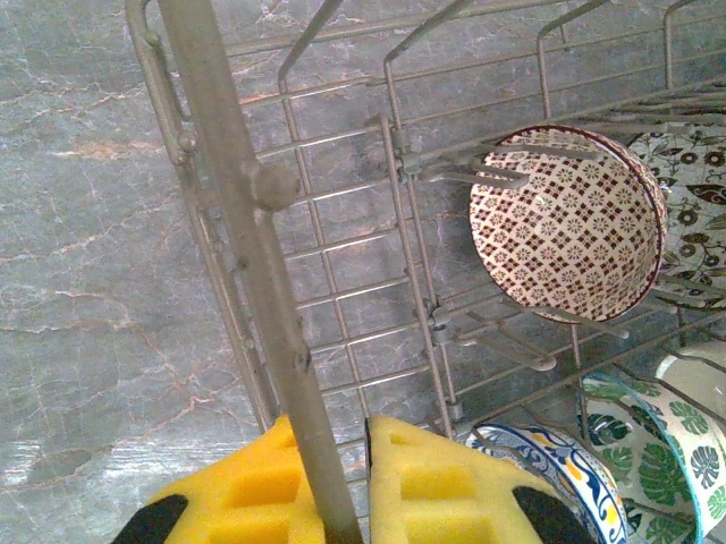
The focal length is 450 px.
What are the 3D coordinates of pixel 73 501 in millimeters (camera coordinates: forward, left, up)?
(275, 177, -142)

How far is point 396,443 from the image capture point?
0.255 ft

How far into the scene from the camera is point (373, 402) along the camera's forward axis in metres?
0.330

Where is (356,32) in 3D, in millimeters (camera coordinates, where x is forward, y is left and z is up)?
(288, 1, 156)

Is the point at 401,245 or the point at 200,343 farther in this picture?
the point at 401,245

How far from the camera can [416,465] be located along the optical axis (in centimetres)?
7.1

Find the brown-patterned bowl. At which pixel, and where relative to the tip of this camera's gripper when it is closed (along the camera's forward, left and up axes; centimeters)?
(567,221), offset (17.3, -12.5, 6.6)

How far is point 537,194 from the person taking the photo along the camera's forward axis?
0.272m

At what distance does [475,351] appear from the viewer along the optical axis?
1.151 ft

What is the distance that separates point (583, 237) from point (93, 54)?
29.9cm

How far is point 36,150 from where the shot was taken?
243 mm

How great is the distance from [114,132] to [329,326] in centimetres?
17.8

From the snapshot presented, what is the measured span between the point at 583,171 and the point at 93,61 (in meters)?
0.283

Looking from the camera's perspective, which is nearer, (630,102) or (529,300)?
(529,300)

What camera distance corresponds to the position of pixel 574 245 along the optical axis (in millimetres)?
268

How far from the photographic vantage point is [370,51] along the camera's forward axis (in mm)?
292

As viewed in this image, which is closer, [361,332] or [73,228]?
[73,228]

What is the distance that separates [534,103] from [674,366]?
9.57 inches
